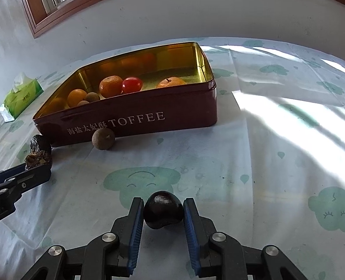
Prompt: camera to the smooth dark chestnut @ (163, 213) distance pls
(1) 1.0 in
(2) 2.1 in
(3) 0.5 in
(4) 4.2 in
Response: (4) 4.2 in

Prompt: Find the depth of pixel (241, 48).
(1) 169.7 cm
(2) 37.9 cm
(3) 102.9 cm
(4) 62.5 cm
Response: (2) 37.9 cm

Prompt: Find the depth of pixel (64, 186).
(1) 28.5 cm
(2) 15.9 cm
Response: (2) 15.9 cm

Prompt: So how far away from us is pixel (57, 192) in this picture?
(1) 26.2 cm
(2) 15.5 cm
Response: (2) 15.5 cm

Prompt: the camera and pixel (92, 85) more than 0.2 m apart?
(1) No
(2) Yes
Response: (2) Yes

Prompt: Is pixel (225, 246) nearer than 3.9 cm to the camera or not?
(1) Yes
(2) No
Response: (2) No

